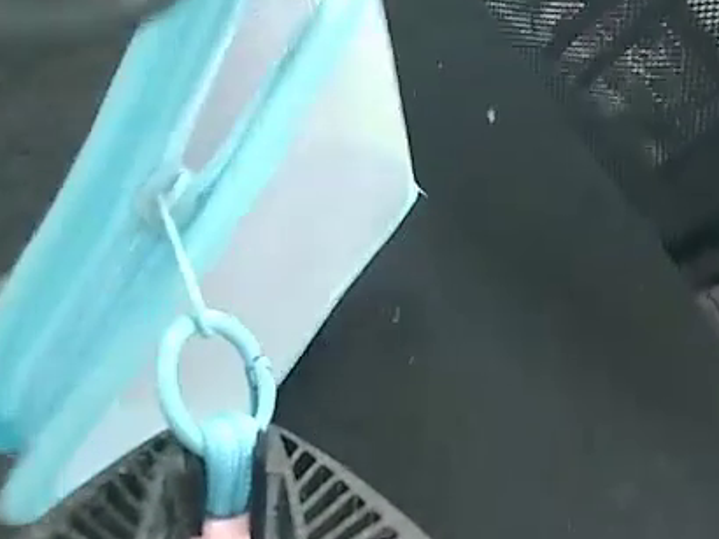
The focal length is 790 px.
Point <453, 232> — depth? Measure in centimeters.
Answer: 43.8
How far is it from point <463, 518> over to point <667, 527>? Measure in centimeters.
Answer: 11.9
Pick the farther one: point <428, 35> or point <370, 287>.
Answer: point <428, 35>
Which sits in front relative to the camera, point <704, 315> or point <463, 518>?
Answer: point <463, 518>
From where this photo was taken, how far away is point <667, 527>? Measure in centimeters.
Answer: 40.8
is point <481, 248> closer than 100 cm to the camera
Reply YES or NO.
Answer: YES
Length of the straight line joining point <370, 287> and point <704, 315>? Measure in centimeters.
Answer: 22.3
